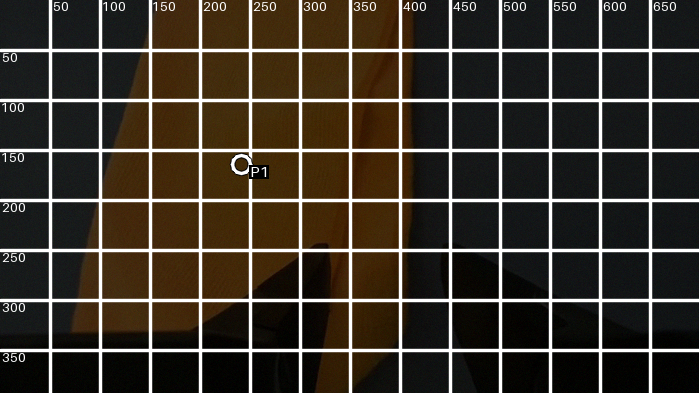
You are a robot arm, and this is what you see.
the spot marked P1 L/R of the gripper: left
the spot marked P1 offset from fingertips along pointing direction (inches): 2
